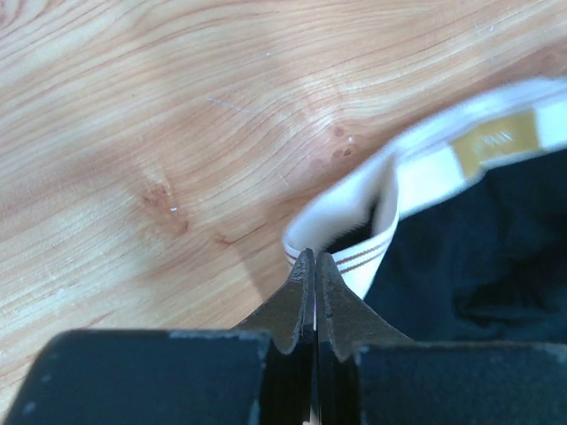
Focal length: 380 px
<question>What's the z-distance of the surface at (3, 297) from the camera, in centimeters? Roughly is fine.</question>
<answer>About 17 cm</answer>
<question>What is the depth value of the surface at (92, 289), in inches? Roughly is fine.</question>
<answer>About 7 in</answer>
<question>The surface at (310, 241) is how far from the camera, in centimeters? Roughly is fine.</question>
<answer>About 19 cm</answer>
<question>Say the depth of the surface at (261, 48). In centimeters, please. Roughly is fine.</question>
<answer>About 18 cm</answer>
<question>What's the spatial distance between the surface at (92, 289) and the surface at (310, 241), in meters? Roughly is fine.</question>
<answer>About 0.10 m</answer>
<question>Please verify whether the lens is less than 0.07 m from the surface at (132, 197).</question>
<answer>No</answer>
